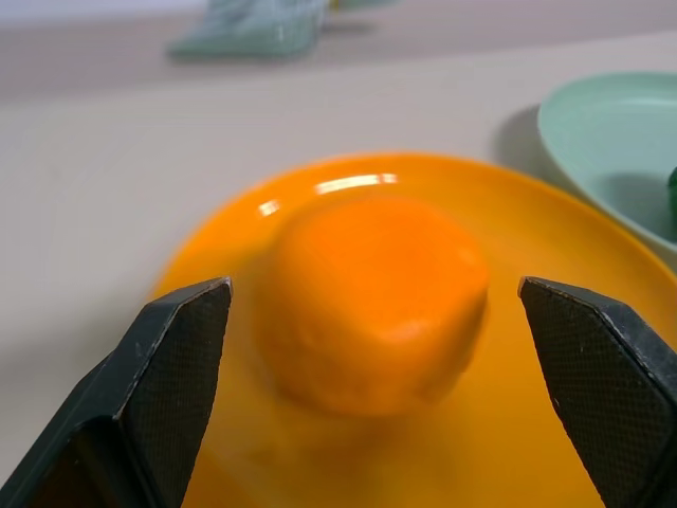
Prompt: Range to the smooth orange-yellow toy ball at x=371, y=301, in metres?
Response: That's 0.095 m.

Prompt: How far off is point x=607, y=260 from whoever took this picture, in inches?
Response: I'd estimate 6.9 in.

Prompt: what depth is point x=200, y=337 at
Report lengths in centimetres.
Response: Roughly 8.2 cm from the viewpoint.

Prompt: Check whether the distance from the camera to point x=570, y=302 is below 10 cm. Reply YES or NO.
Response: YES

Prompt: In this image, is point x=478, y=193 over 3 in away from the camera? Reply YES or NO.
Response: YES

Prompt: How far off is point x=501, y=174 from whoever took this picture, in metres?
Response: Around 0.202 m.

